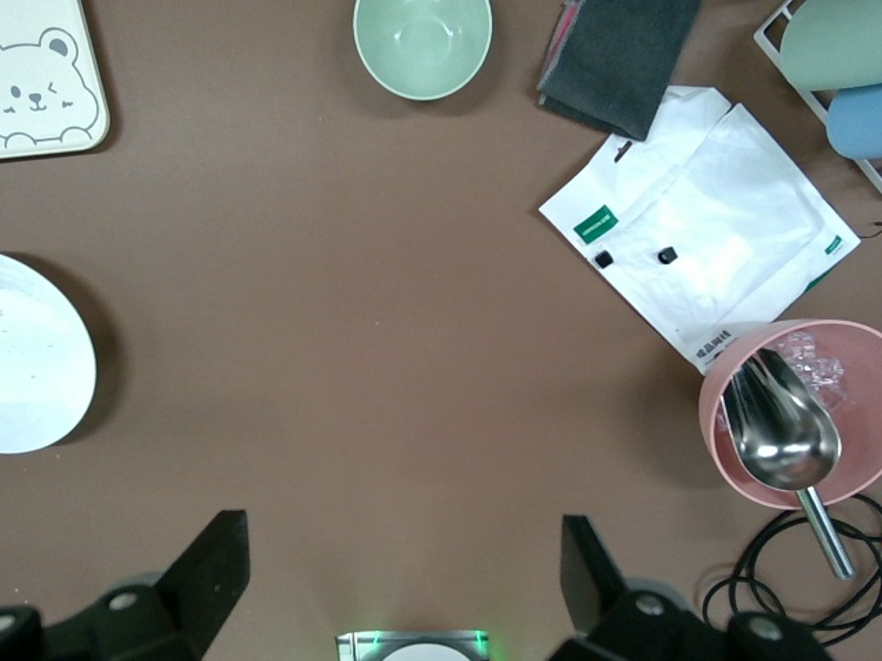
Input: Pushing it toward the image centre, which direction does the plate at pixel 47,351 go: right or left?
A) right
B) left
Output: A)
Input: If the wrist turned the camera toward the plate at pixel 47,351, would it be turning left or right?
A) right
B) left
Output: B)
